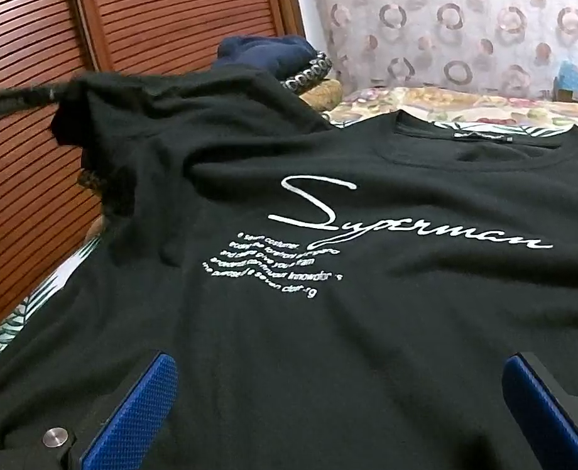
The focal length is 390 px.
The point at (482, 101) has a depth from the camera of one hundred twenty-three centimetres.
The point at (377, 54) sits two hundred nine centimetres from the camera.
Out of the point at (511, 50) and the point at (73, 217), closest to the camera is the point at (73, 217).
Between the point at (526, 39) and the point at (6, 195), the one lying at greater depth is the point at (526, 39).
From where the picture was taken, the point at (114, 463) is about seven centimetres away.
